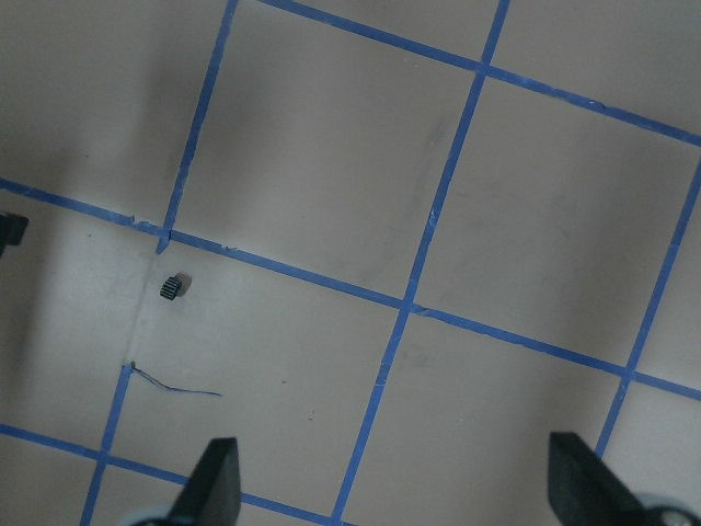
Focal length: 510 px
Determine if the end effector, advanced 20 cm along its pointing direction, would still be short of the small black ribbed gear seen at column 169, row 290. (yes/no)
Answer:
Yes
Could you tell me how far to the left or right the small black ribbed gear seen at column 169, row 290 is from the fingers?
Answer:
Approximately 19.2 cm to the left.
